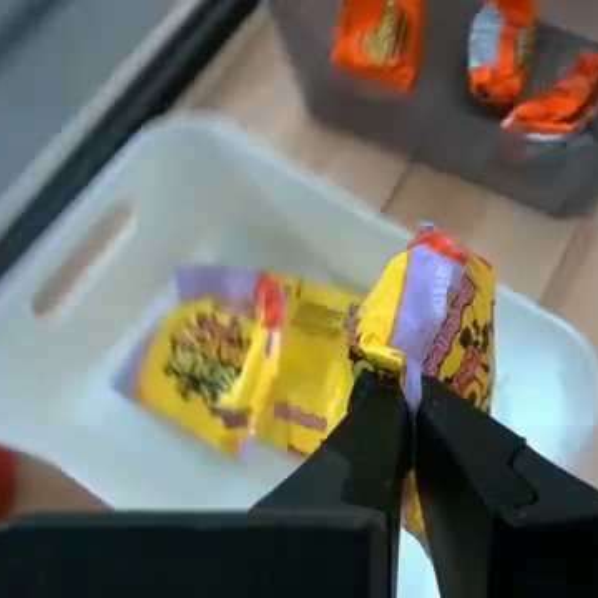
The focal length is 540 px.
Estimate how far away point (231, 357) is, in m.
0.24
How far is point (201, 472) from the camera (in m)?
0.24
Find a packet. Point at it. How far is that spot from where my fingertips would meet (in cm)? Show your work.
Where the fingertips would meet: pixel (408, 398), depth ≈ 11.0 cm
Packet: pixel (377, 44), depth ≈ 29.2 cm
Ahead = object depth − fingertip depth = 29.2 − 11.0 = 18.2 cm
Right of the fingertips ≈ 0.0 cm
Down from the fingertips ≈ -16.1 cm
Total distance = √(ahead² + right² + down²) = √(18.2² + 0.0² + (-16.1)²) = 24.3 cm
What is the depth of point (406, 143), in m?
0.28
